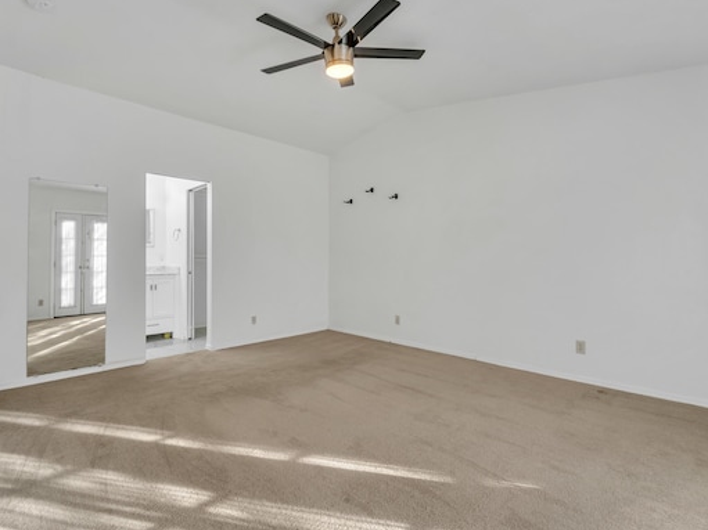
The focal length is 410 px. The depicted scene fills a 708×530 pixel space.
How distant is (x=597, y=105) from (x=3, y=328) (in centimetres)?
572

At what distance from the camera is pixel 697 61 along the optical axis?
332cm

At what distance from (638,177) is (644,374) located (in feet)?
5.77

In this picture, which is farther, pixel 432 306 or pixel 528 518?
pixel 432 306

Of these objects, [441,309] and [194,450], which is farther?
[441,309]

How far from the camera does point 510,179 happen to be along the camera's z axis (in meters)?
4.42

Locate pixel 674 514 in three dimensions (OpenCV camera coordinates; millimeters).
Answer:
(1545, 1201, 1996)

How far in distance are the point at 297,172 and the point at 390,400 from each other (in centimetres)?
368

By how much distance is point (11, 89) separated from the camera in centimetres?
349

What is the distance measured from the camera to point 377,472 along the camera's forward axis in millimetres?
2322

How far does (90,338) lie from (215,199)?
2.01 m

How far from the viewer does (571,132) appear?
4008mm

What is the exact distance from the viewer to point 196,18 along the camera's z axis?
3.11m

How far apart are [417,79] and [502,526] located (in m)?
3.91

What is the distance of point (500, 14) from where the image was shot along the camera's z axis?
298 cm

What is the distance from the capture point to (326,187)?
6324mm

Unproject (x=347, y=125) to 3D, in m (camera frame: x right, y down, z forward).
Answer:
(-0.09, -1.90, 5.47)

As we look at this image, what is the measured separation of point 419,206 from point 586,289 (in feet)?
7.04

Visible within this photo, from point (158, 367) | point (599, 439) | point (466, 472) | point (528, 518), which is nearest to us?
point (528, 518)

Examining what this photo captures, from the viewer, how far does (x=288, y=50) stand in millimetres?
3591

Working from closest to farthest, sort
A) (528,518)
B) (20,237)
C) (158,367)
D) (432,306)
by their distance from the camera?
(528,518)
(20,237)
(158,367)
(432,306)

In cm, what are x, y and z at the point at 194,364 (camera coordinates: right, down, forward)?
(-171, 107, 442)

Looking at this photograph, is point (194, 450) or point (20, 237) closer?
point (194, 450)
